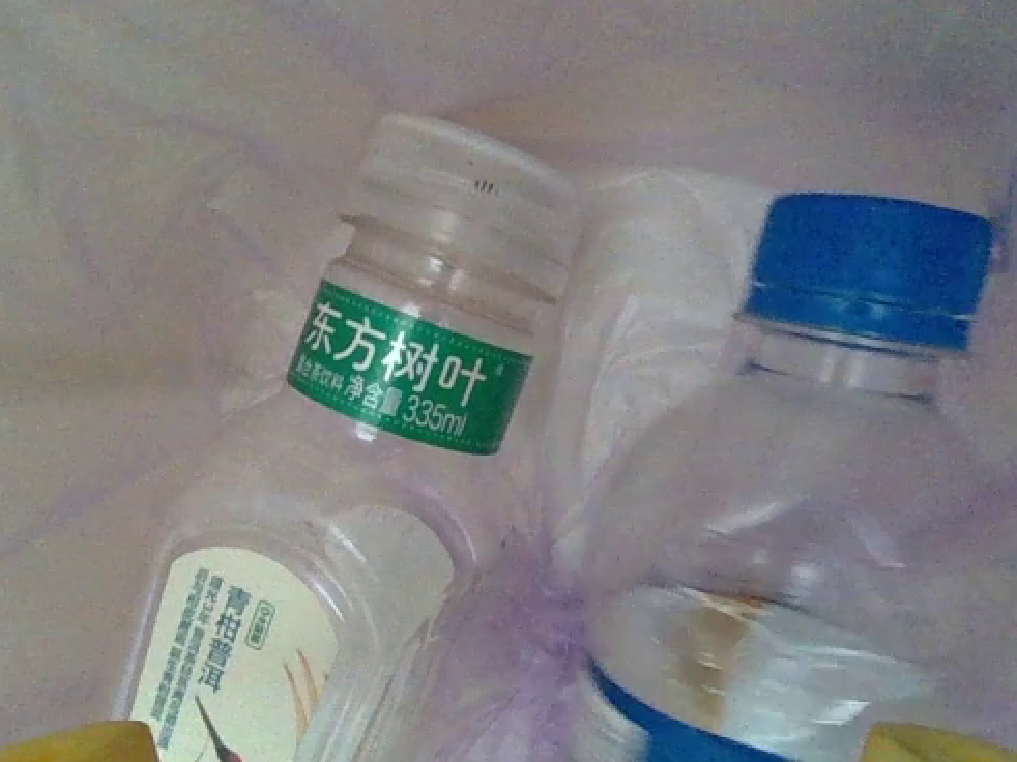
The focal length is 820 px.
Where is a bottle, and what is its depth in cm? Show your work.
Pixel: (357, 491)
Edges: (194, 487), (432, 613)
Size in pixels = √((432 - 194)² + (613 - 487)²) = 269 px
Physical size ≈ 4.8 cm
Distance = focal length × physical size / size in pixels = 820 × 4.8 / 269 = 14.6 cm
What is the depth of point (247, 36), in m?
0.176
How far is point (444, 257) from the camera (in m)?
0.134
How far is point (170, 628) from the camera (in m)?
0.135
